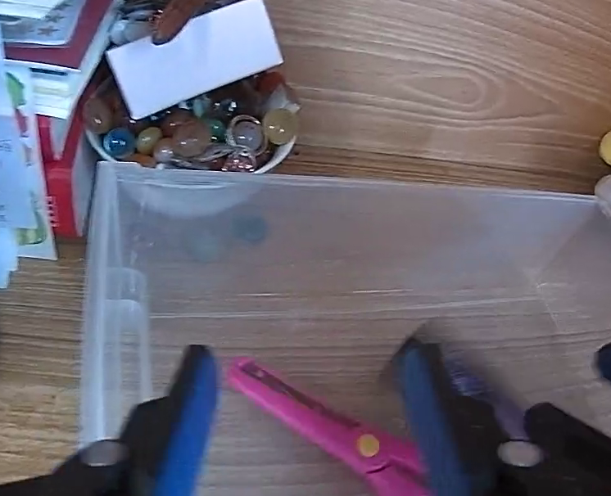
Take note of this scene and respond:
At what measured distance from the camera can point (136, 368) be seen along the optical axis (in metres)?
0.194

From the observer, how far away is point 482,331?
0.263 metres

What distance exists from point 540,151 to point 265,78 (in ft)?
0.811

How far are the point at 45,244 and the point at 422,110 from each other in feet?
0.827

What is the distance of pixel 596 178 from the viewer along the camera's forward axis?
0.406 meters

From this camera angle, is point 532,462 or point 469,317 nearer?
point 532,462

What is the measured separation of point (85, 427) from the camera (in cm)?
11.0

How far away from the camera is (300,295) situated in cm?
24.8

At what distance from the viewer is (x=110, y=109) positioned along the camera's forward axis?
0.703 ft

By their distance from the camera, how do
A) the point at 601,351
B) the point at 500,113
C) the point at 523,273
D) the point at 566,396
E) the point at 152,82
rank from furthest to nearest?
1. the point at 500,113
2. the point at 523,273
3. the point at 566,396
4. the point at 152,82
5. the point at 601,351

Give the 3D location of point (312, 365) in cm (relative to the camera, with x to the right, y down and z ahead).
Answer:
(0.3, 5.4, 22.5)

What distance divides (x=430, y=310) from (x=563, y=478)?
19.7 centimetres

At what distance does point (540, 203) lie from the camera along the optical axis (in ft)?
0.776

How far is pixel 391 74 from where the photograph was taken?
0.306 m

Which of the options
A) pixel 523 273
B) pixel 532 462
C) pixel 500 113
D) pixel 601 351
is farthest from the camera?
pixel 500 113

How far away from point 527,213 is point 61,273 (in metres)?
0.235

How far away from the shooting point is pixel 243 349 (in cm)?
22.2

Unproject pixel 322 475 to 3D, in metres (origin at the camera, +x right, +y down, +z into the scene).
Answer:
(0.007, 0.093, 0.191)

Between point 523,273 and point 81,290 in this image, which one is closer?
point 81,290

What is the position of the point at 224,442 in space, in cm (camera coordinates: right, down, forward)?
(-3.3, 7.9, 19.2)

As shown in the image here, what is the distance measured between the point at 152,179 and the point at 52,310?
0.089 meters

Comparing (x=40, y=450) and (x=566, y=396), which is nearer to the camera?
(x=40, y=450)

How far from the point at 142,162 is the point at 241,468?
13.8cm
